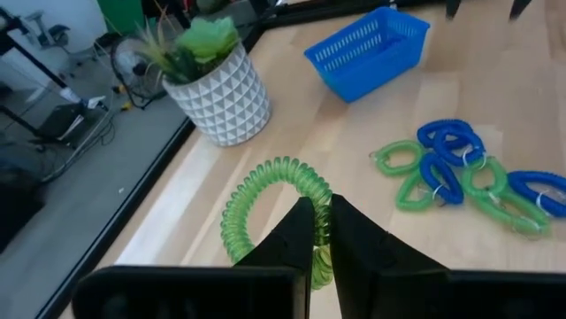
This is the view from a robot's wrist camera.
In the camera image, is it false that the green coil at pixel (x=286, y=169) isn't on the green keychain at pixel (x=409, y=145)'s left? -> yes
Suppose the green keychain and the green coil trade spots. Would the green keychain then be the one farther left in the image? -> yes
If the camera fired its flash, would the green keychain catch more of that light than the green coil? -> no
